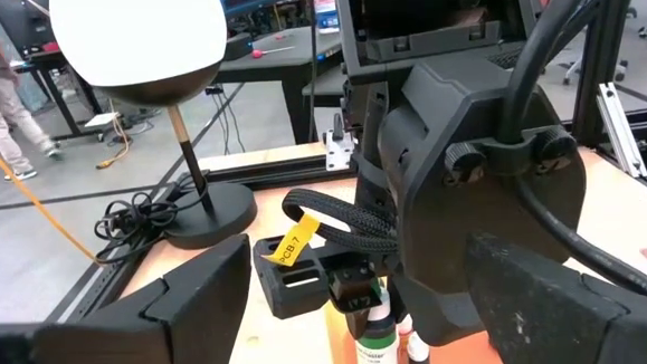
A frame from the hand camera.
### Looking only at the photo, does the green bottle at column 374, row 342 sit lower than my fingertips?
Yes.

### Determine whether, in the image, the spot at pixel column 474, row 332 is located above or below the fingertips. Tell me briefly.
The spot at pixel column 474, row 332 appears below the fingertips in the image.

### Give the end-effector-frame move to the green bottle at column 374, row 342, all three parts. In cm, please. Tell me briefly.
3.0cm to the right, 15.2cm down and 11.5cm forward from the fingertips.

